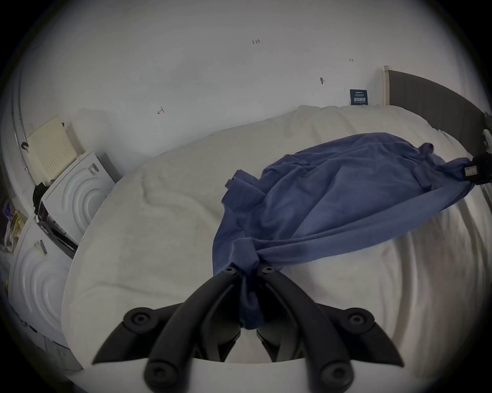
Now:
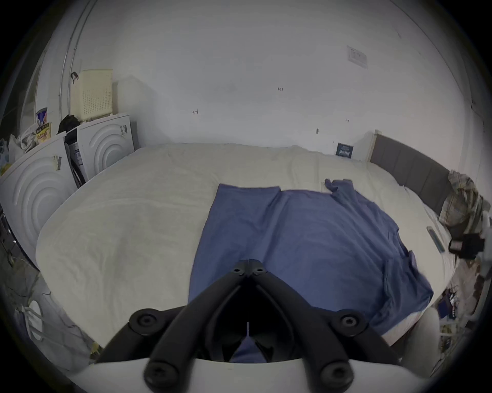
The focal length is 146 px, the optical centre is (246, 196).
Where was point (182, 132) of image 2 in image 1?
[156, 141]
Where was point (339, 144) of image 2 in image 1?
[351, 91]
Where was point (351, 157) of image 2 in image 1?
[368, 103]
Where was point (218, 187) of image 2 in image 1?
[216, 240]
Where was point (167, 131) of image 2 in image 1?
[140, 147]
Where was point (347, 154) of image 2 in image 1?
[363, 100]
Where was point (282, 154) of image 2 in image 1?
[293, 122]
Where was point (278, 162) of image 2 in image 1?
[297, 136]
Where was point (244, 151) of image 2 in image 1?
[239, 136]
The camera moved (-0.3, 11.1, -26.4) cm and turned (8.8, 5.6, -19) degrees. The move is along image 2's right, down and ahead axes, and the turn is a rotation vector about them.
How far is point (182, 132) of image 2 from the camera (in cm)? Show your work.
In image 1: (156, 141)
Lens distortion: too large to triangulate
Estimated depth ≈ 107.4 cm
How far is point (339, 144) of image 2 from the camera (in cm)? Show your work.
In image 1: (351, 91)
Lens distortion: too large to triangulate
Estimated depth ≈ 104.7 cm
